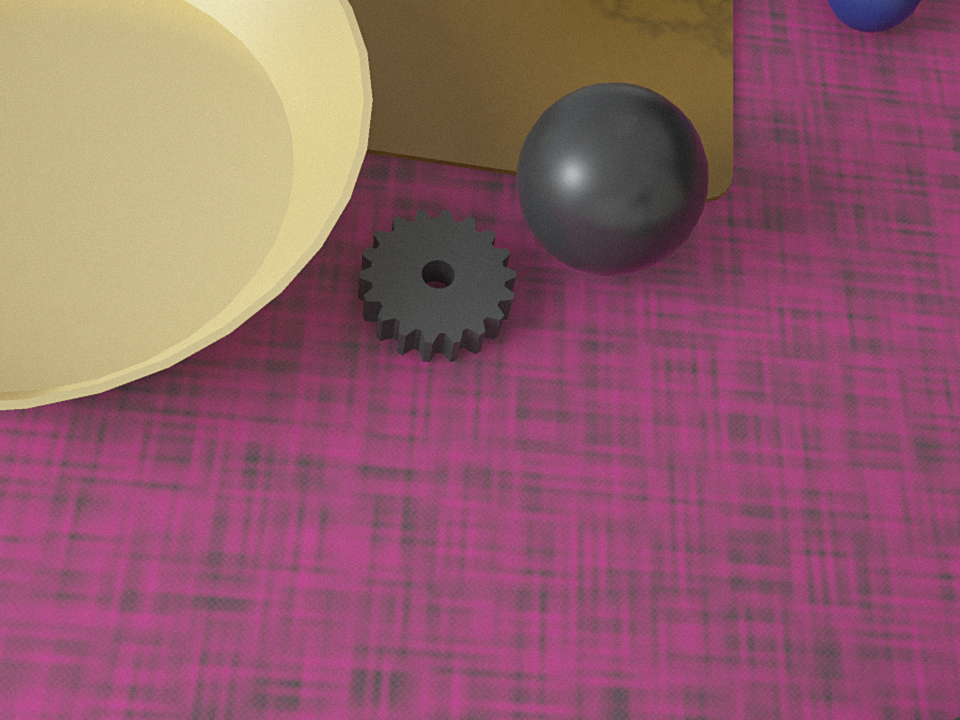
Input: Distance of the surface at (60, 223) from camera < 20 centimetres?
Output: No
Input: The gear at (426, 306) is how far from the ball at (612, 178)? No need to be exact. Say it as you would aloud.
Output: Eight centimetres
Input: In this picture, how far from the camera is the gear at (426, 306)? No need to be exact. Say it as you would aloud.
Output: Forty-three centimetres
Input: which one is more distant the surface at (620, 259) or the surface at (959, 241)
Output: The surface at (959, 241)
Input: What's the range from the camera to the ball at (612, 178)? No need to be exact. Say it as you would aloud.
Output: Forty-one centimetres
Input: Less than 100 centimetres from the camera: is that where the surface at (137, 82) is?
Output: Yes
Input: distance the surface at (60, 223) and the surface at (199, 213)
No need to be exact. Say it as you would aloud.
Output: Five centimetres
